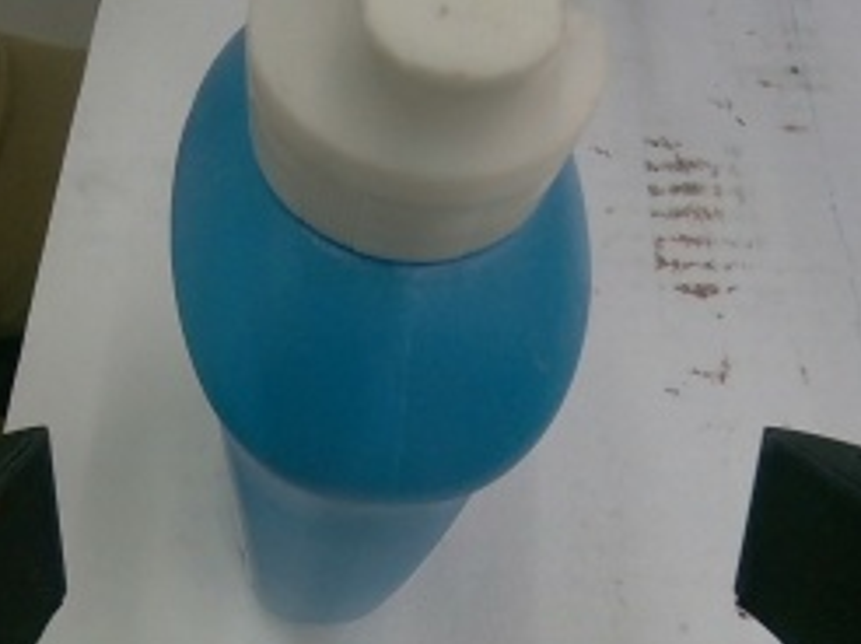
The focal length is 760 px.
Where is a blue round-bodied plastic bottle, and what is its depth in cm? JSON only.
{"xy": [383, 365], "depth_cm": 8.1}
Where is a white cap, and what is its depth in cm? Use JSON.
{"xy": [425, 92], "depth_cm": 5.6}
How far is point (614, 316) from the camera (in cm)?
27.7
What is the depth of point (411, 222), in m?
0.07
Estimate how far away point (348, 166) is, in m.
0.06
